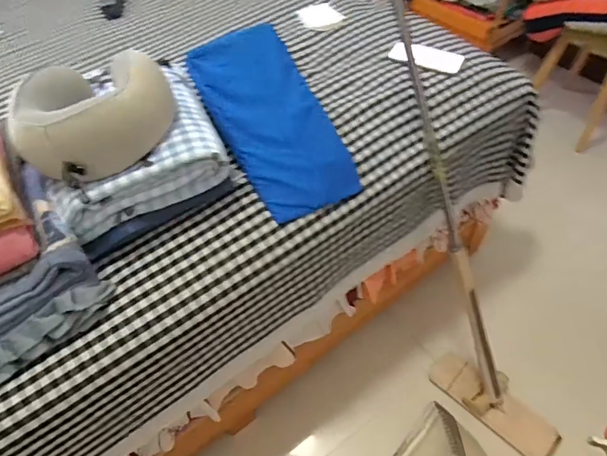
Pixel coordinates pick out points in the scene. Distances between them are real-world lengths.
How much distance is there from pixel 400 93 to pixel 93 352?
31.44 inches

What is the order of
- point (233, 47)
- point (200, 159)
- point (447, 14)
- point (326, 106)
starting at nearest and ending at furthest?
point (200, 159) < point (233, 47) < point (326, 106) < point (447, 14)

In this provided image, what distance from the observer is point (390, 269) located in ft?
3.689

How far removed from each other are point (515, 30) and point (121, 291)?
2.192 metres

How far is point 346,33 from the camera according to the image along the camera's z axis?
1139 millimetres

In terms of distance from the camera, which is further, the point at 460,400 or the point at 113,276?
the point at 460,400

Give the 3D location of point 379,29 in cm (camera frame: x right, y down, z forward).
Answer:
(20.0, -52.2, 114.0)

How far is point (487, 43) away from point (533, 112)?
53.54 inches

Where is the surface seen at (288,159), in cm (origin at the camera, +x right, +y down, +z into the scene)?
(-2.9, -13.3, 83.7)

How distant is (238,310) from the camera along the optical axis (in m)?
0.822

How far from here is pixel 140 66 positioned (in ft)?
2.451

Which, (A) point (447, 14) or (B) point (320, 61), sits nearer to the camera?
(B) point (320, 61)

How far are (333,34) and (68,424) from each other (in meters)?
1.047

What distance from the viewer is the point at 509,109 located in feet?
3.305

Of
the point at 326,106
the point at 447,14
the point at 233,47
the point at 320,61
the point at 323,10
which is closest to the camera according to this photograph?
the point at 233,47

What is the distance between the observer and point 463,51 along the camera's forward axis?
106.3cm

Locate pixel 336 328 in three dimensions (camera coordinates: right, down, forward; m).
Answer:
(0.096, 0.295, 1.265)

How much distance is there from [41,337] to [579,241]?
198.2 centimetres

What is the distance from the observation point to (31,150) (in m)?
0.687

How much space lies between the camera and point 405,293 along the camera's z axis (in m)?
1.307

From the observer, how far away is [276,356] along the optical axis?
1.027m

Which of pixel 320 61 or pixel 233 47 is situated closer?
pixel 233 47

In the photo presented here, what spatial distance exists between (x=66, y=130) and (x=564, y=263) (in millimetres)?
2005
